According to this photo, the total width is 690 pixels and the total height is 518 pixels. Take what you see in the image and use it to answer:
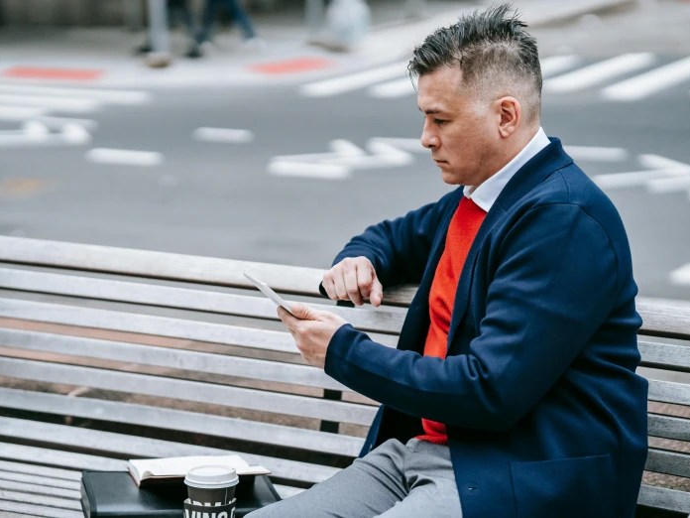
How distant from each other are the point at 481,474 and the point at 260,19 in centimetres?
2291

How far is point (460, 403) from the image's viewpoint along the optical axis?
2494mm

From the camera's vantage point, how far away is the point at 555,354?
2450 mm

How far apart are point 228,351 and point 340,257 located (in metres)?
2.80

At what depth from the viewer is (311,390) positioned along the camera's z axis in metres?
4.88

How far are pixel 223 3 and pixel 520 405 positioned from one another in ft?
57.2

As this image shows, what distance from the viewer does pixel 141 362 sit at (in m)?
3.75

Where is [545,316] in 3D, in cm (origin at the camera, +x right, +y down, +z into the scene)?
(47, 13, 243)

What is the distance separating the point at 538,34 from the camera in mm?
22929

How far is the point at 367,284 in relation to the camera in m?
3.32

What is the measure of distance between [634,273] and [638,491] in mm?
5368

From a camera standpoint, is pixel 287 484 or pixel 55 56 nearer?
pixel 287 484

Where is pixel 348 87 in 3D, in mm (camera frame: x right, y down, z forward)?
(56, -2775, 16829)

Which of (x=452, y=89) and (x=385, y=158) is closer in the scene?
(x=452, y=89)

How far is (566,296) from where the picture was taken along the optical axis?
2.45 metres

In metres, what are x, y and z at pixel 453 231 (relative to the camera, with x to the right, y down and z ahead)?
(0.31, -0.08, 3.00)

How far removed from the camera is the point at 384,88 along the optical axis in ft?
55.6

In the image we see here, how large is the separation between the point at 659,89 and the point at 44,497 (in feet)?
50.3

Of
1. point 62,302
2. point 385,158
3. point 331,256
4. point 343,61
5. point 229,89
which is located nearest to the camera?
point 62,302

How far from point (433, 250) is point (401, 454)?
60 centimetres

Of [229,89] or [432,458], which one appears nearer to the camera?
[432,458]

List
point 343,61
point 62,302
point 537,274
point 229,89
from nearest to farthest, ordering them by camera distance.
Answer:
1. point 537,274
2. point 62,302
3. point 229,89
4. point 343,61

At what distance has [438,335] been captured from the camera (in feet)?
9.58
